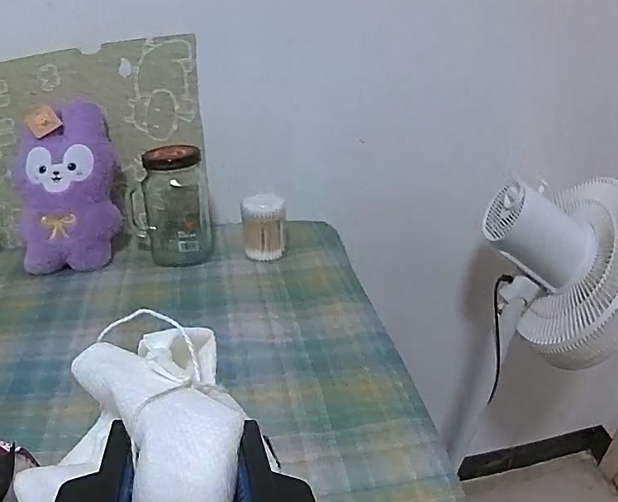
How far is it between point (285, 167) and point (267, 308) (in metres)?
0.254

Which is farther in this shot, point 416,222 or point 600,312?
point 416,222

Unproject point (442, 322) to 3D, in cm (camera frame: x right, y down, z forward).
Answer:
(24.4, 12.0, 89.2)

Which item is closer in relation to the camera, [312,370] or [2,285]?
[312,370]

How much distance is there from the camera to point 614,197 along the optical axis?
64.3 cm

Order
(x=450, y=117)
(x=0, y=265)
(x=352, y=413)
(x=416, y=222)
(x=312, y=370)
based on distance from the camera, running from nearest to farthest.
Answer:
(x=352, y=413) → (x=312, y=370) → (x=0, y=265) → (x=450, y=117) → (x=416, y=222)

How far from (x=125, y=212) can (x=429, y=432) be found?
50.6 cm

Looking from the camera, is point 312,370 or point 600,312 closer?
point 312,370

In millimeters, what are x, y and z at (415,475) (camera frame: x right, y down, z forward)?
(84, 157, 340)

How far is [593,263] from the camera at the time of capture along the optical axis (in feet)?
2.073

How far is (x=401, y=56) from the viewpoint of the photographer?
0.685 metres

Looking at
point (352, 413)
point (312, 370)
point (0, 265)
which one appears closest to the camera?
point (352, 413)

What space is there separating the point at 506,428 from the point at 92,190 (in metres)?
1.026

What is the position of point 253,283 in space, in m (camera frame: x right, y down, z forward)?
(-0.064, 0.037, 0.581)

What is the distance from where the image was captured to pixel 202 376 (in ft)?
0.387

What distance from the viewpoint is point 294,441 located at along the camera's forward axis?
14.48 inches

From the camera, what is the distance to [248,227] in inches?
24.47

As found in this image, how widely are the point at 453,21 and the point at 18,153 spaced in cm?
63.5

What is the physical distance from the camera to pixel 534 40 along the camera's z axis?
71.2 centimetres

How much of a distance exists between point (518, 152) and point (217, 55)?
0.495 m

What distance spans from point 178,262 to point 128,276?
6.4cm

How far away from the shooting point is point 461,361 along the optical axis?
0.945 metres

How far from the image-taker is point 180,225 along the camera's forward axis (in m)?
0.593
